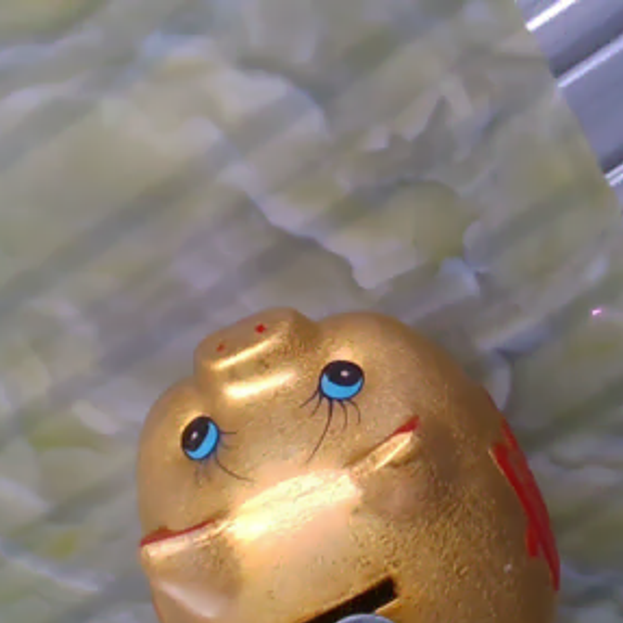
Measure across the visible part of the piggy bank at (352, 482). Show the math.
Actual span ≈ 12.0 cm
Edge pixels: (139, 490), (532, 476)
Apparent span = sqrt((532 - 139)^2 + (490 - 476)^2) = 393 px
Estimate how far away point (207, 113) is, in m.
0.33
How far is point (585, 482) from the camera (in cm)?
39.6
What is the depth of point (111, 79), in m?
0.32
